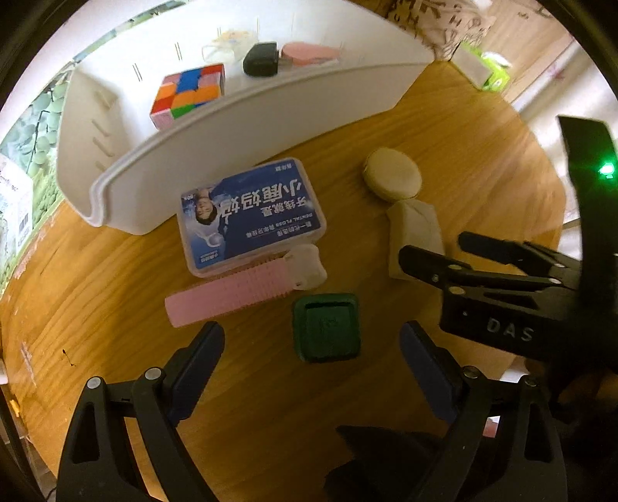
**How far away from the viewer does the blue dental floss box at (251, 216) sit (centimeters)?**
~13.6 cm

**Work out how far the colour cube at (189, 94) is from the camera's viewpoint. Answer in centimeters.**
~12.5 cm

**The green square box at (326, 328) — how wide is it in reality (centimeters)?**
~3.7 cm

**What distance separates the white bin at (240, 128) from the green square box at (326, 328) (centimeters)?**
~12.4 cm

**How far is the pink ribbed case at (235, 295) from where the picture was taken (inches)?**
~5.3 in

